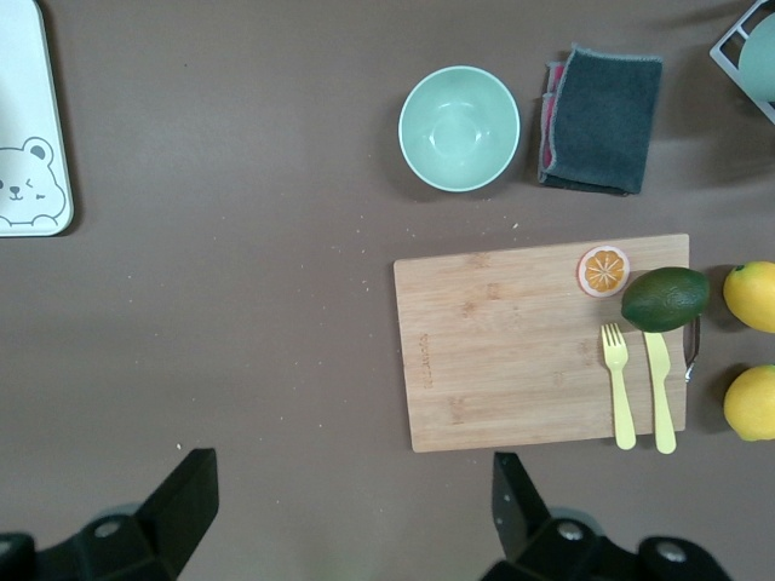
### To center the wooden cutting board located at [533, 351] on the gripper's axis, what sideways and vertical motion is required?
18.0cm to the right, then 5.3cm down

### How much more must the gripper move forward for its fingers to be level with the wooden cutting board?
37.6cm

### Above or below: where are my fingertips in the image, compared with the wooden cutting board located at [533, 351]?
below

